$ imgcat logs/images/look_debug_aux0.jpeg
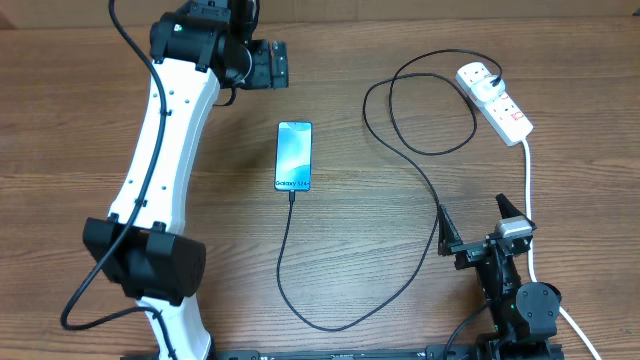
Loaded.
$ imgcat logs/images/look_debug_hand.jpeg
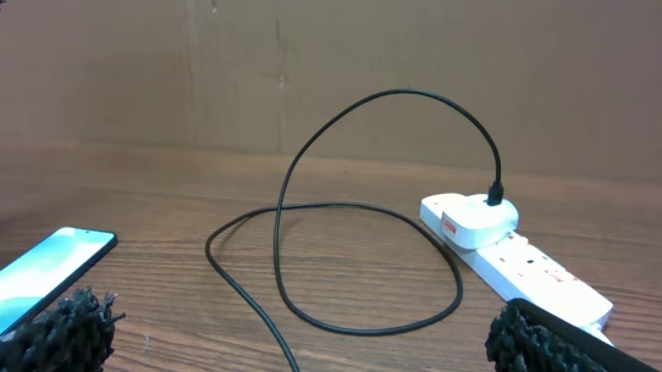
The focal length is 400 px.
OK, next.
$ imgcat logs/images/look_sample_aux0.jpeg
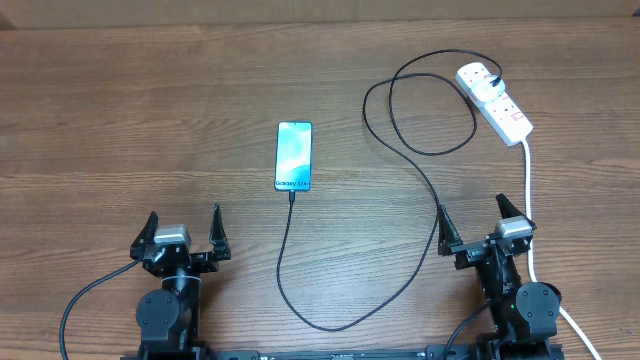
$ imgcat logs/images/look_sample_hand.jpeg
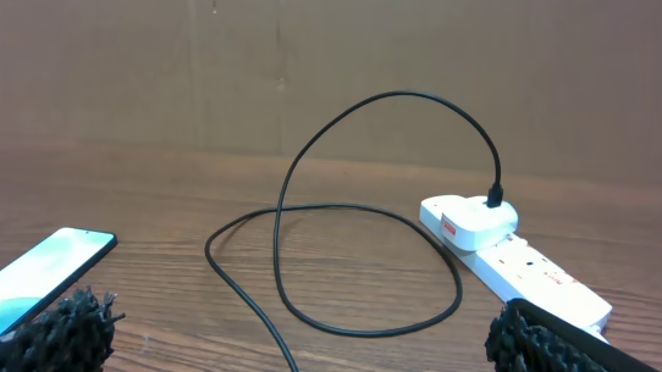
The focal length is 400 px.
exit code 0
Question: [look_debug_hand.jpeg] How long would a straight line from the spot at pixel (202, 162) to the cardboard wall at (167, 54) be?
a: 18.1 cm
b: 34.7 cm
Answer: a

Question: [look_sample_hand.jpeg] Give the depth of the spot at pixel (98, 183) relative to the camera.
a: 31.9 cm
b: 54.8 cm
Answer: b

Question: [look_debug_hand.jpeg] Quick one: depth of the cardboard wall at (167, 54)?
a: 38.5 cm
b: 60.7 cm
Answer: b

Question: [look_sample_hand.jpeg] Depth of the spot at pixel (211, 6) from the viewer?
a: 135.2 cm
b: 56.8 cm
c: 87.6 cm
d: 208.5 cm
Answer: b

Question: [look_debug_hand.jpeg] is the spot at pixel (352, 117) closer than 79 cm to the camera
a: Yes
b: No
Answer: a

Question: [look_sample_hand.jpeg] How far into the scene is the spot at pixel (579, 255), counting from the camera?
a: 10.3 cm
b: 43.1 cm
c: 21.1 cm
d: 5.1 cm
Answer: b

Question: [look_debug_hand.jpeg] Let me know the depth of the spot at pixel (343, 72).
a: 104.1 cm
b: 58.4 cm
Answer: b

